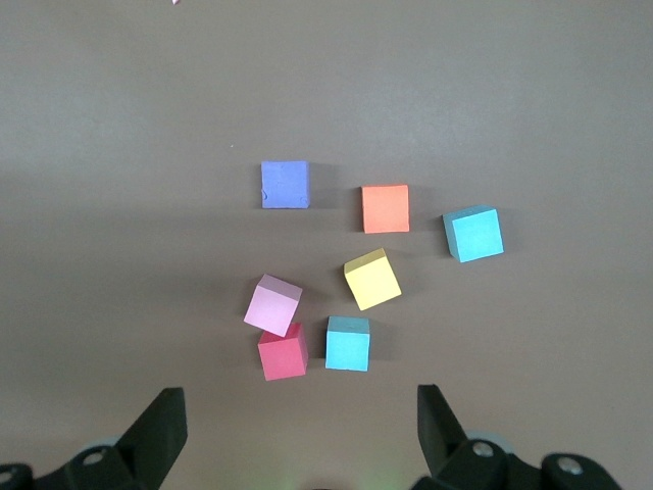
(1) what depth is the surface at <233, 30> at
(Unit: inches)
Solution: 21
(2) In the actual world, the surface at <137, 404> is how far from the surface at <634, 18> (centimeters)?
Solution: 93
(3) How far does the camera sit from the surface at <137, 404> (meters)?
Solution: 0.67
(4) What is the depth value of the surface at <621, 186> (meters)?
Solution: 0.55
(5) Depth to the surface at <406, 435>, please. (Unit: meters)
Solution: 0.66
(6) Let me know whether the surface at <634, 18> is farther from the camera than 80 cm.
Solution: No.
